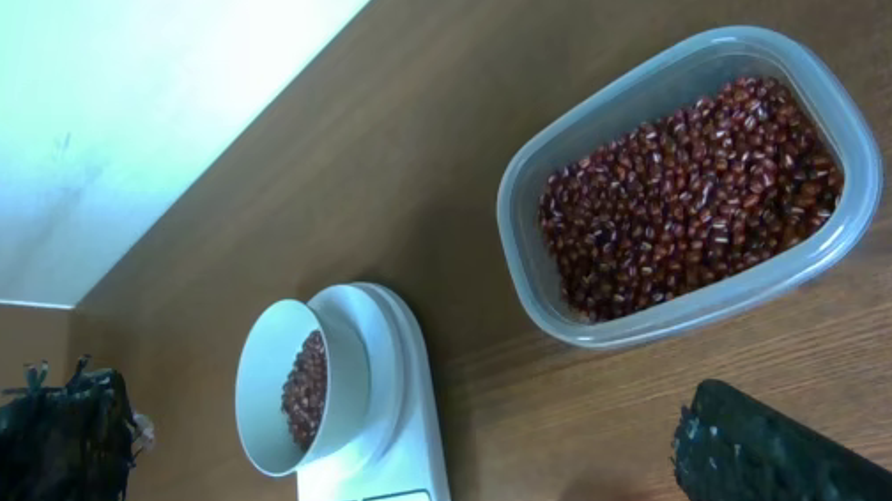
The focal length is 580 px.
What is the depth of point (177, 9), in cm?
57.9
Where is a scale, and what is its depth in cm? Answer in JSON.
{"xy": [381, 477], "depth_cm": 40.3}
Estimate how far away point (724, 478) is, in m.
0.084
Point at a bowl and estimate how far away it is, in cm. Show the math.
Position in the image: (287, 321)
Edge pixels: (302, 303), (302, 464)
Apparent span = 464 − 303 = 161 px
Physical span ≈ 11.4 cm
Distance = focal length × physical span ÷ apparent span = 580 × 11.4 ÷ 161 = 41.1 cm
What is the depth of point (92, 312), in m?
1.013
